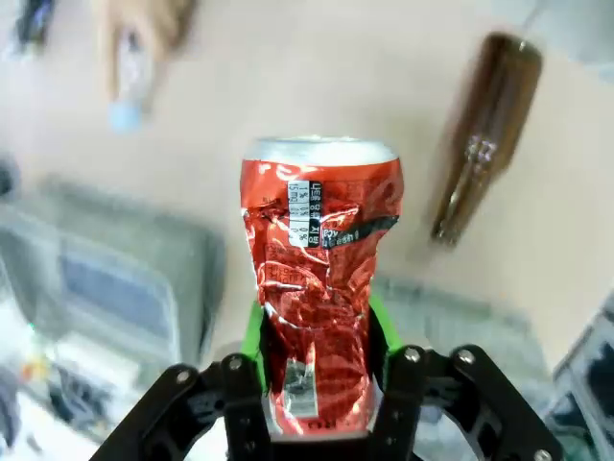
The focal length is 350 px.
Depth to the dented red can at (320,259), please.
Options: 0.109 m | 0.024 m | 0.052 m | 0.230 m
0.109 m
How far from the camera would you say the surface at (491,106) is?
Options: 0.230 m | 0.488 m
0.230 m
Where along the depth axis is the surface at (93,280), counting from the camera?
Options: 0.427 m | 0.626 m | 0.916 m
0.427 m
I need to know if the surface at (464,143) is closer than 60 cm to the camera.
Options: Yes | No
Yes
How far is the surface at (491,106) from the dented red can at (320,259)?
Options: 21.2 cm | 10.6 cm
21.2 cm
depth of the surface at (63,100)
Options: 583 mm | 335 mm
335 mm
